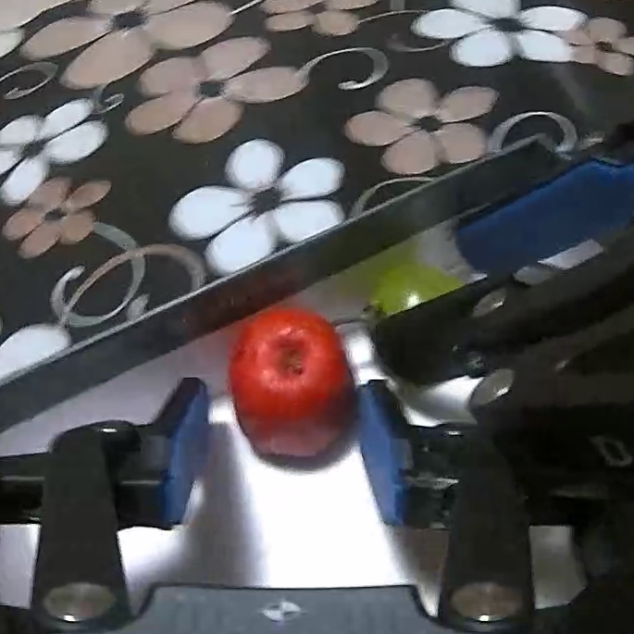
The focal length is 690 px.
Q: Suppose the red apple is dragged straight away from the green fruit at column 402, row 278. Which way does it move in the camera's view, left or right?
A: left
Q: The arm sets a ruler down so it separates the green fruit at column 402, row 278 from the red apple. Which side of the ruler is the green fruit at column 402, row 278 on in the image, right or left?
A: right
